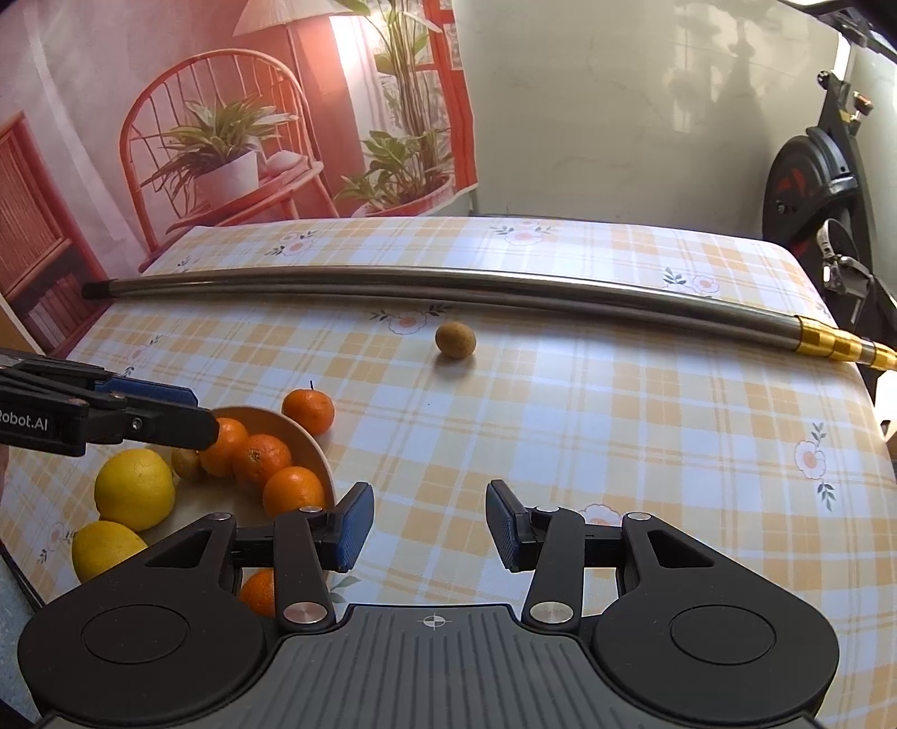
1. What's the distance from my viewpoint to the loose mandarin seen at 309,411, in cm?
26.0
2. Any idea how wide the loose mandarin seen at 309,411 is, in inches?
1.0
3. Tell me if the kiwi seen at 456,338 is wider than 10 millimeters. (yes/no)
yes
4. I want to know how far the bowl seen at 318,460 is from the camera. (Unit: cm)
23.4
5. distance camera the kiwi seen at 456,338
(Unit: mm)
293
